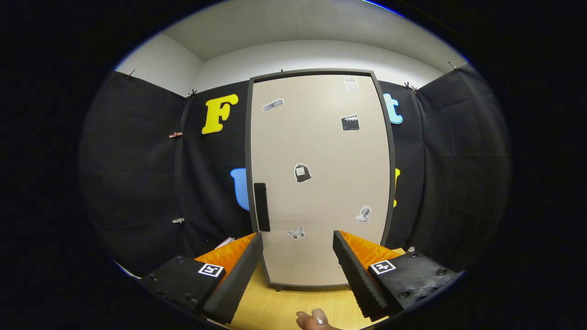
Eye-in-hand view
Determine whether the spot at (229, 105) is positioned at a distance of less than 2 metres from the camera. yes
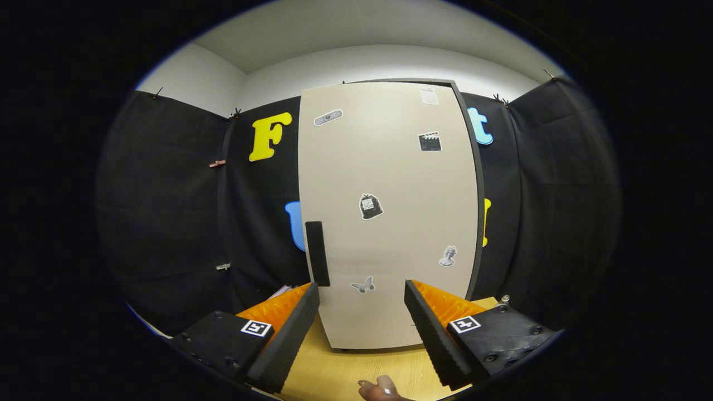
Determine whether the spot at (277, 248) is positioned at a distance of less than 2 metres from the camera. yes
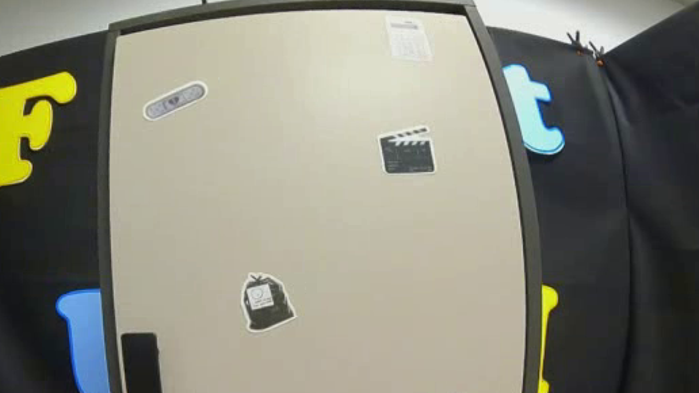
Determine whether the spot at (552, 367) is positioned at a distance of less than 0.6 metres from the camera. no
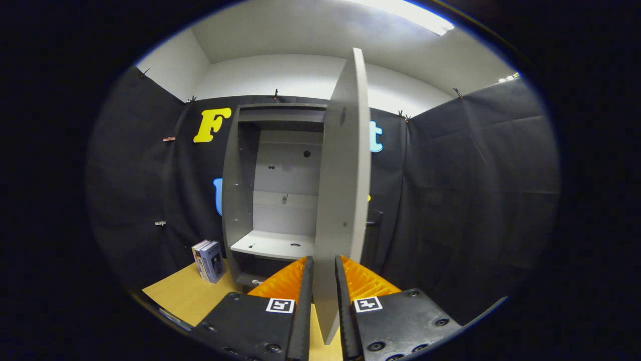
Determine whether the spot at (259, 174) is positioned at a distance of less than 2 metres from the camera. yes
